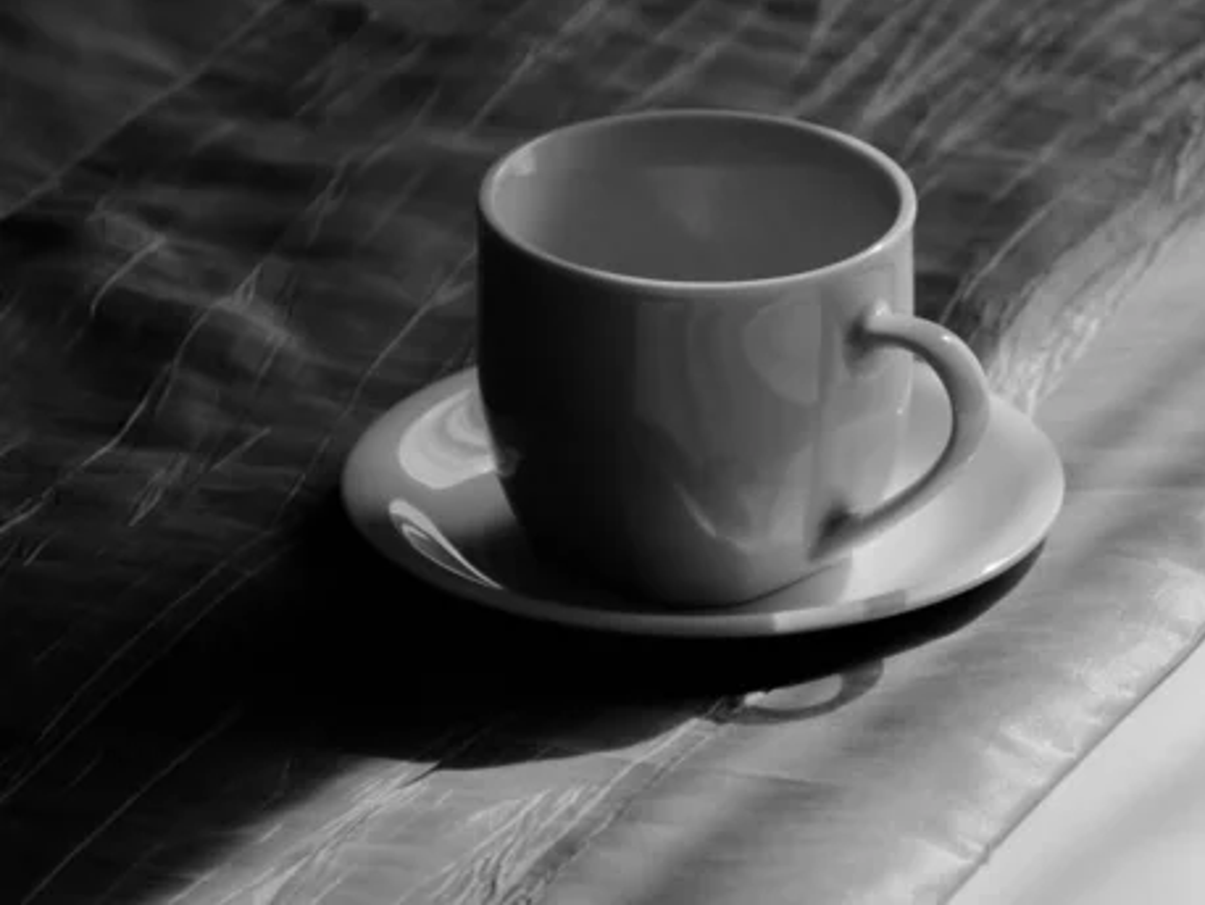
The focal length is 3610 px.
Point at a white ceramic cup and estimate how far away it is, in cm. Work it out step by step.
Position in the image: (706, 348)
Edges: (590, 122), (816, 569)
Apparent size = √((816 − 590)² + (569 − 122)²) = 501 px
Actual size ≈ 9.8 cm
Depth = focal length × actual size / apparent size = 3610 × 9.8 / 501 = 70.6 cm
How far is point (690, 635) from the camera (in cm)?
70.4
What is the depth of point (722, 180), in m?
0.75
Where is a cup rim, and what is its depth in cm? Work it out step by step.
Position in the image: (709, 288)
Edges: (477, 203), (914, 203)
Apparent size = 914 − 477 = 437 px
Actual size ≈ 8.9 cm
Depth = focal length × actual size / apparent size = 3610 × 8.9 / 437 = 73.5 cm
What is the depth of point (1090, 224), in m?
0.92
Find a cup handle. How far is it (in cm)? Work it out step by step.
Position in the image: (959, 403)
Edges: (882, 530), (943, 327)
Apparent size = √((943 − 882)² + (530 − 327)²) = 212 px
Actual size ≈ 4.2 cm
Depth = focal length × actual size / apparent size = 3610 × 4.2 / 212 = 71.5 cm
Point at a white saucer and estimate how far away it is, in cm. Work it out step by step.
Position in the image: (880, 580)
Edges: (353, 516), (1043, 532)
Apparent size = √((1043 − 353)² + (532 − 516)²) = 690 px
Actual size ≈ 14.2 cm
Depth = focal length × actual size / apparent size = 3610 × 14.2 / 690 = 74.3 cm
